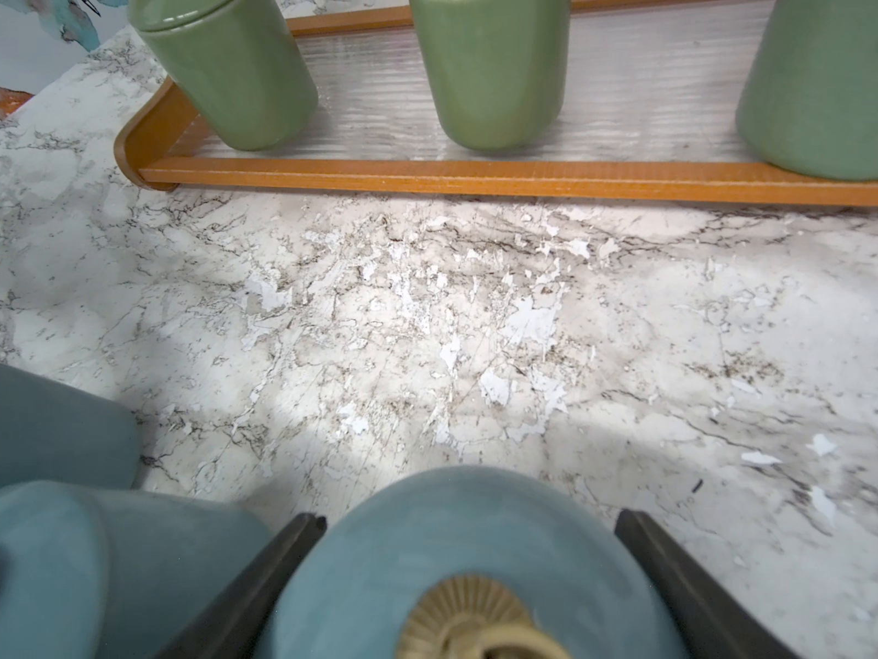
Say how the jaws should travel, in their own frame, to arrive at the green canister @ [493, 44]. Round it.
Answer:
1 cm right, 12 cm up, 13 cm forward
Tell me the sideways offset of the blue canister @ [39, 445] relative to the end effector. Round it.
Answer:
16 cm left
